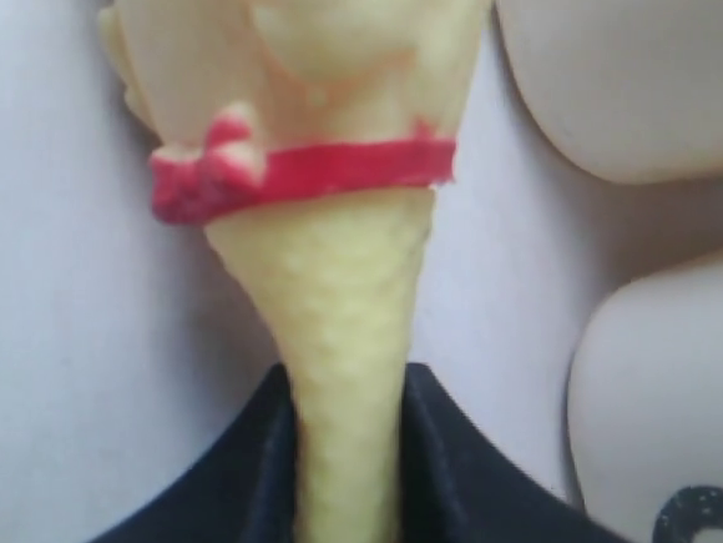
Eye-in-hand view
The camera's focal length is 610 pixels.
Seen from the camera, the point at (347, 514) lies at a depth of 9.4 centimeters.
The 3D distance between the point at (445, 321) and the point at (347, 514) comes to 8.4 centimeters.
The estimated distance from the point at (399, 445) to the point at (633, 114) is 12.3 centimeters.
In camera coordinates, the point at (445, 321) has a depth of 17.1 centimeters.
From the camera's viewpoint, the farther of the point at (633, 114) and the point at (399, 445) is the point at (633, 114).
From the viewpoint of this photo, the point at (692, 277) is 17.7 centimeters away.
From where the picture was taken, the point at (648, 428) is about 15.7 centimeters away.
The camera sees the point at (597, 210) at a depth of 21.5 centimeters.
